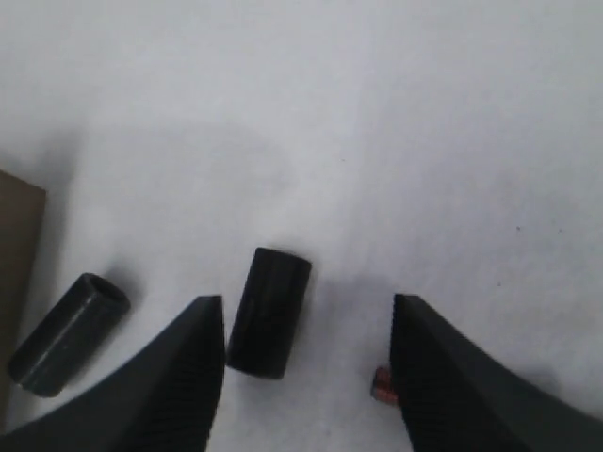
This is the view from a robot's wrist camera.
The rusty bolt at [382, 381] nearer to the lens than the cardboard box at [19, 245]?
yes

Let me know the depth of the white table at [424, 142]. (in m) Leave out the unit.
0.147

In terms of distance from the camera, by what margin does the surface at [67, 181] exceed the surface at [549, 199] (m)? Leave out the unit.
0.027

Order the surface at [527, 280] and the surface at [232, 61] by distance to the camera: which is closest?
surface at [527, 280]

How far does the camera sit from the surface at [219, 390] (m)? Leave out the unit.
0.113

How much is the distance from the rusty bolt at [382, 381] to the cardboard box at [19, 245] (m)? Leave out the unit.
0.122

